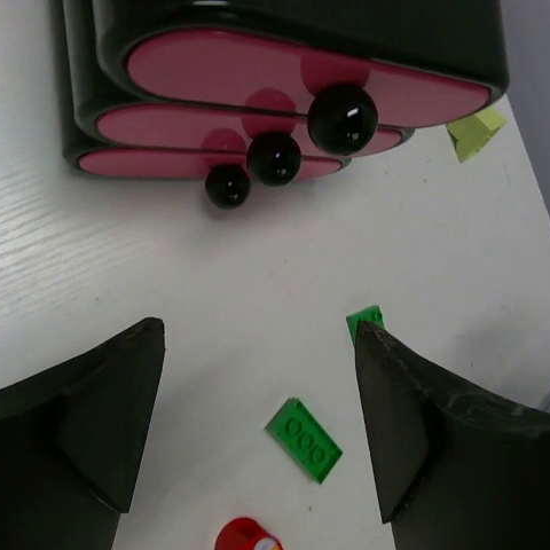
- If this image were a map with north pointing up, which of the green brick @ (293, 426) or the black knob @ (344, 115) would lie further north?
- The black knob
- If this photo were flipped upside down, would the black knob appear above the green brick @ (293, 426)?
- No
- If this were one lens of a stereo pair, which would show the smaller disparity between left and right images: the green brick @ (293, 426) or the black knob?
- The green brick
